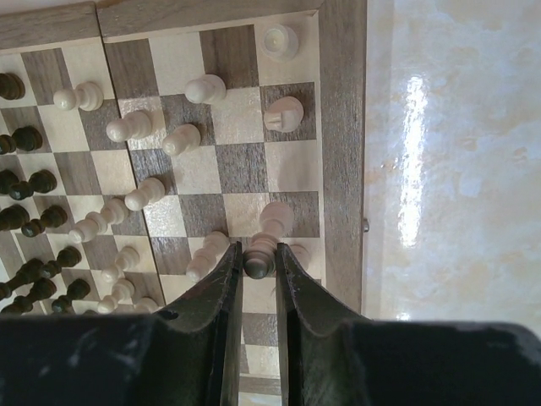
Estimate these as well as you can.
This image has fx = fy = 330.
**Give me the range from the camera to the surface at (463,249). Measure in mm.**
About 218 millimeters

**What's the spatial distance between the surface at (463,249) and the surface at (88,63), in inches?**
About 10.3 inches

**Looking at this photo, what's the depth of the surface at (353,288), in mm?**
About 217 millimeters

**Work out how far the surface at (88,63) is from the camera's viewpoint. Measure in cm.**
About 19.2 centimeters

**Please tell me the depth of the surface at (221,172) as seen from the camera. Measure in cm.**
About 20.3 centimeters

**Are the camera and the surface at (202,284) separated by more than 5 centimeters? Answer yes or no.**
Yes

